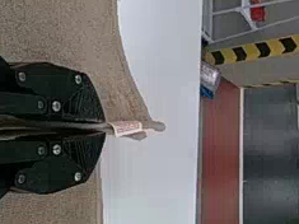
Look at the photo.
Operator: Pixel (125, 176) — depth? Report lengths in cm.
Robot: 34.8
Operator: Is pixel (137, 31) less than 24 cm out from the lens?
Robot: No.
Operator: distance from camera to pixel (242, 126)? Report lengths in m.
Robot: 3.061
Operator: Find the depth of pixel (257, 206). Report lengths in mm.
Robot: 3289
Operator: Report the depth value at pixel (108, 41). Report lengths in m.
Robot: 0.333
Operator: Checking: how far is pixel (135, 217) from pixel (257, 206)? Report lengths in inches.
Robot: 134.6
